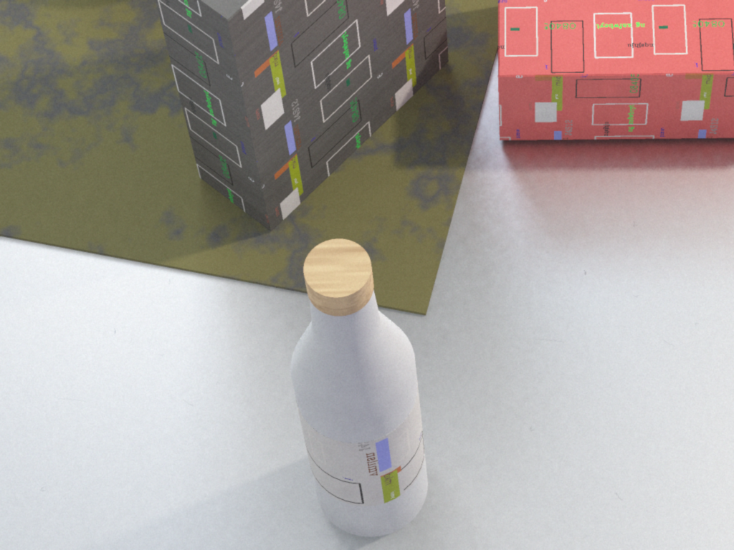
From the viewpoint, the spot at pixel (215, 266) is farther than the spot at pixel (241, 3) by approximately 16.0 cm.
Between the spot at pixel (406, 8) and the bottle at (358, 398), the one more in the foreground is the bottle at (358, 398).
The camera is separated from the spot at pixel (532, 101) by 120.0 cm.
